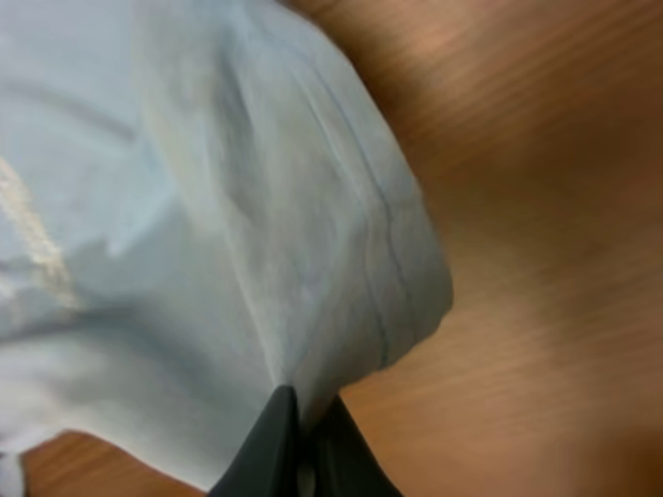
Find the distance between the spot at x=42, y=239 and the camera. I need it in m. 0.258 m
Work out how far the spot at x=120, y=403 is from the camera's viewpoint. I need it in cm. 30.1 cm
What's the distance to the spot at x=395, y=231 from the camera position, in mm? 180 mm
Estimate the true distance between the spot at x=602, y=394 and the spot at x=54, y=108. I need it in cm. 28.6 cm
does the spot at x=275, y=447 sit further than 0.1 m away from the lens Nope
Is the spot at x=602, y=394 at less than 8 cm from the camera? Nope
